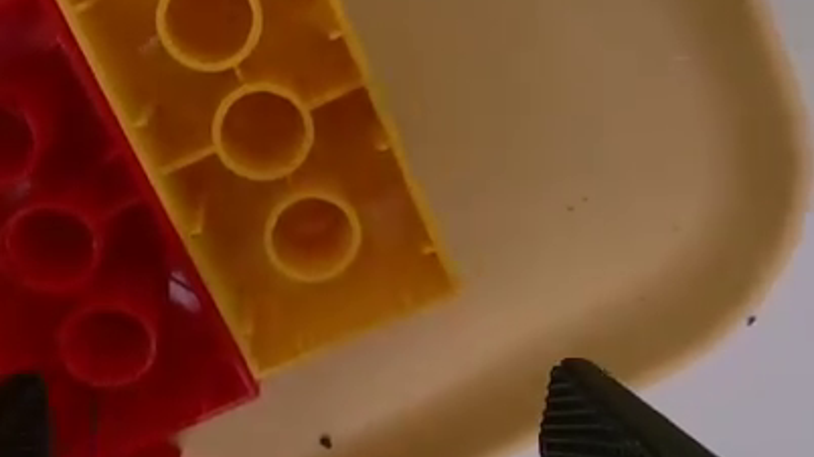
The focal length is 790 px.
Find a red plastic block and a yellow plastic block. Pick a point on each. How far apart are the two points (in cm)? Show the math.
Red plastic block: at (7, 176), depth ~ 10.5 cm
Yellow plastic block: at (201, 5), depth ~ 10.3 cm
Difference in the image plane ~ 3.4 cm
Depth difference = 10.5 - 10.3 = 0.2 cm
Total distance = sqrt(difference in the image plane**2 + depth difference**2) = sqrt(3.4**2 + 0.2**2) = 3.4 cm
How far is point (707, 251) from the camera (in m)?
0.14
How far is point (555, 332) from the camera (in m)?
0.14
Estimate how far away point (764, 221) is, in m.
0.14
